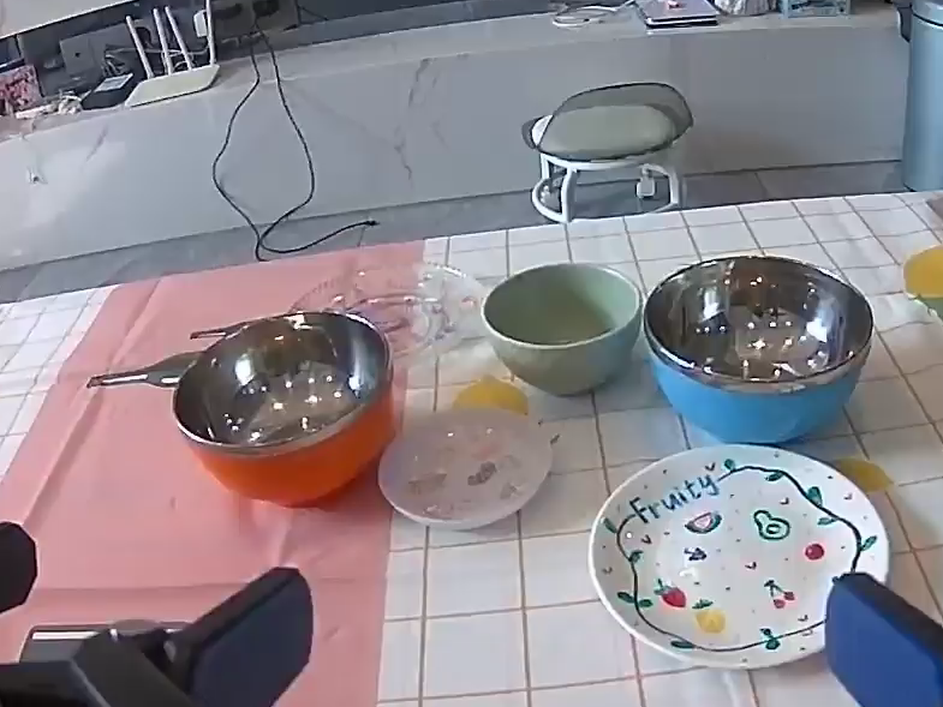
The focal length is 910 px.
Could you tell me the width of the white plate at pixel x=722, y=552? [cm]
14.2 cm or so.

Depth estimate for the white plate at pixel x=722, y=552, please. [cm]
I'd say 42.1 cm.

